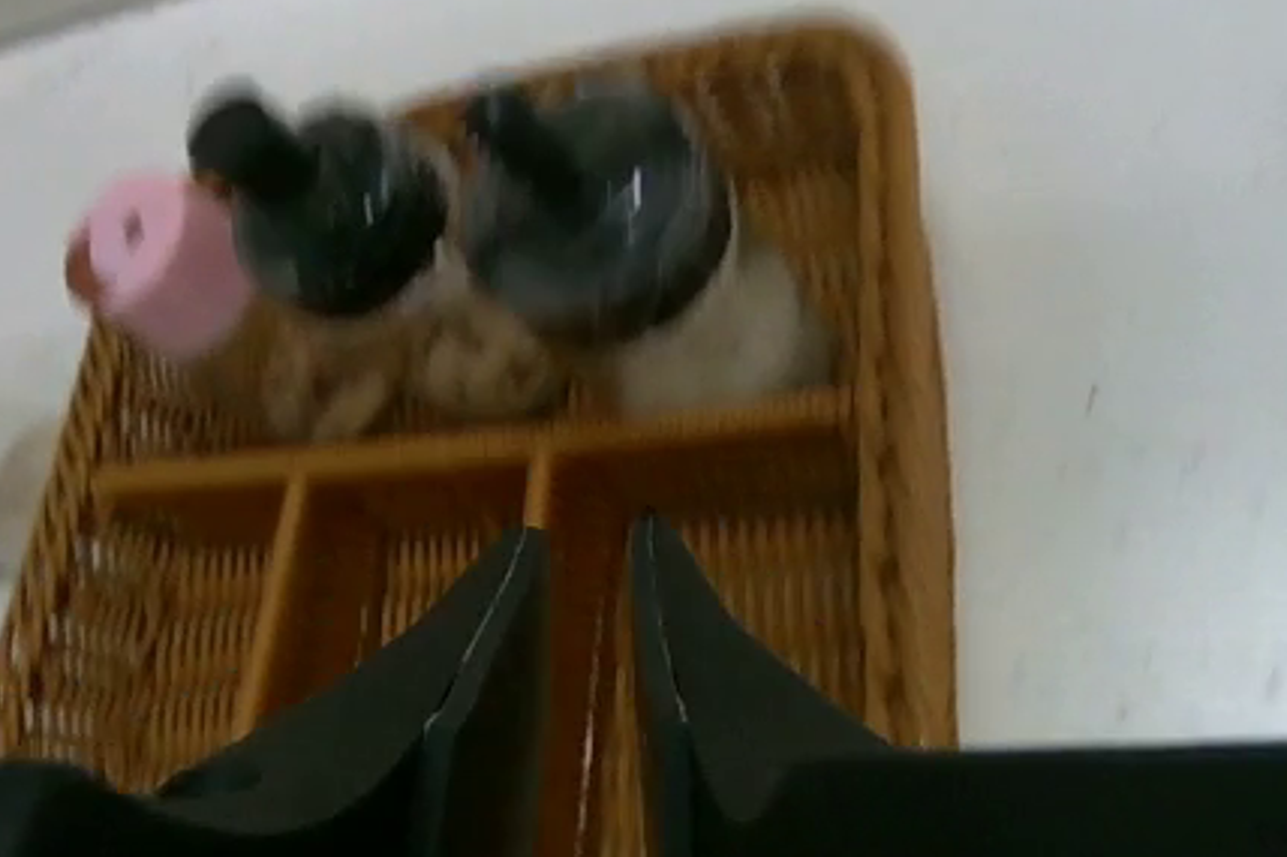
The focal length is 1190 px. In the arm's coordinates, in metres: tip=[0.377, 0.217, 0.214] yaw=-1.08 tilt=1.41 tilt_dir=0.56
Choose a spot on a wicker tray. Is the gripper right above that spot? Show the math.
Wicker tray: at (211, 578)
Where the gripper would land: (931, 812)
Offset right in the image ≈ -0.234 m
Offset up in the image ≈ 0.095 m
Image right, in the arm's axes = (cos(yaw), sin(yaw)) = (cos(-1.08), sin(-1.08)) = (0.471, -0.882)
Image up, in the arm's axes = (-sin(yaw), cos(yaw)) = (0.882, 0.471)
Move = offset right × image right + offset up × image up = -0.234 × (0.471, -0.882) + 0.095 × (0.882, 0.471) = (-0.026, 0.251) m
Target = tip + move = (0.377, 0.217) + (-0.026, 0.251) = (0.351, 0.468) m
Length of the move = √((-0.026)² + 0.251²) = 0.252 m
Lined up (within 0.02 m)? 0.252 ≥ 0.02, so no
